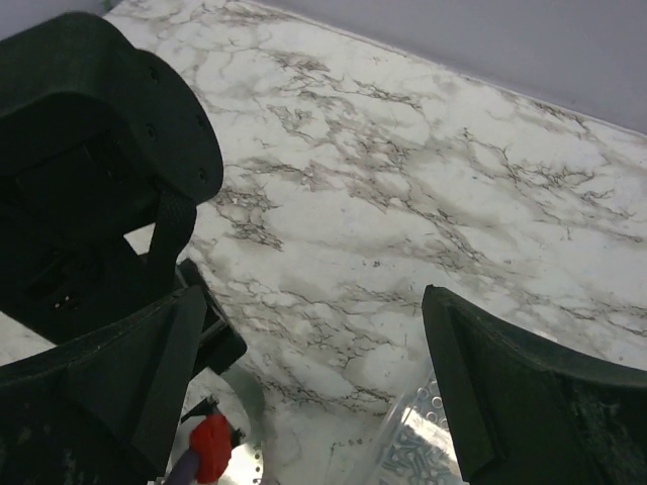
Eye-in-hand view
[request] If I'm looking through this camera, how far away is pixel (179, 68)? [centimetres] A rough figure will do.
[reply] 59 centimetres
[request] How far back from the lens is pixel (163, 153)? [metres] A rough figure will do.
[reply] 0.13 metres
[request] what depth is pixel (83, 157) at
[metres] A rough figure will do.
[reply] 0.12 metres
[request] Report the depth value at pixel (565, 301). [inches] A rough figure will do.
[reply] 15 inches
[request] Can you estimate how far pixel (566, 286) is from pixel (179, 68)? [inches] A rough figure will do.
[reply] 23 inches
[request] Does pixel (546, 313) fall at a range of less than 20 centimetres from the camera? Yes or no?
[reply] no
